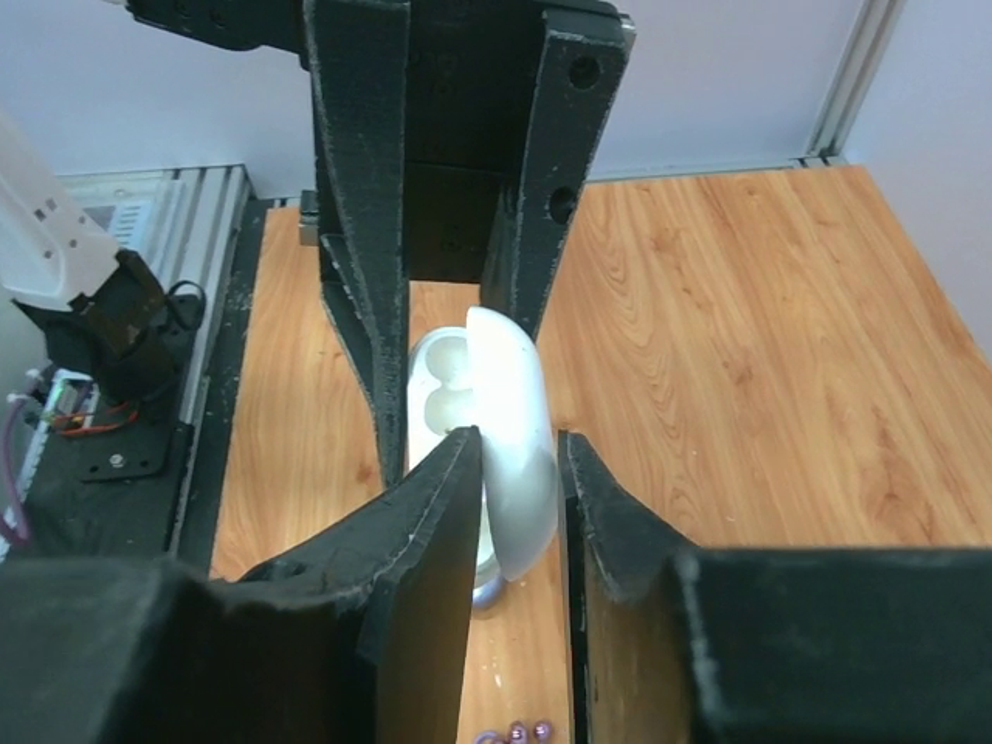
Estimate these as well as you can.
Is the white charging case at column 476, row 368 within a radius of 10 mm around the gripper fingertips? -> No.
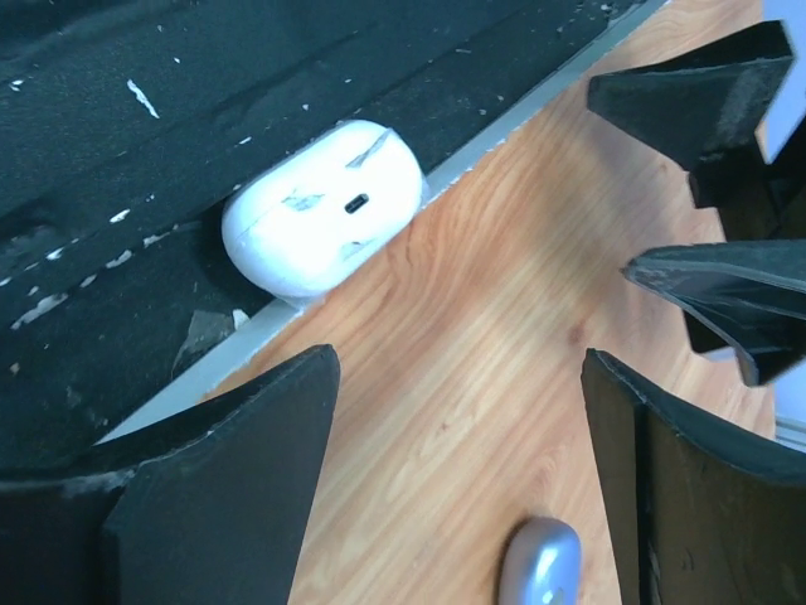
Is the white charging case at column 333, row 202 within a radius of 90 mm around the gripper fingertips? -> Yes.
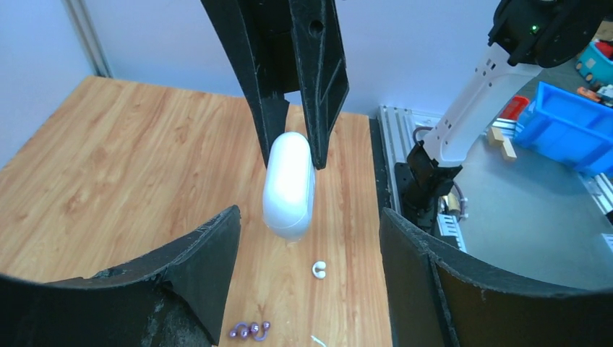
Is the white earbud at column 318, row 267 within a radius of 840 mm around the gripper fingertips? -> Yes.
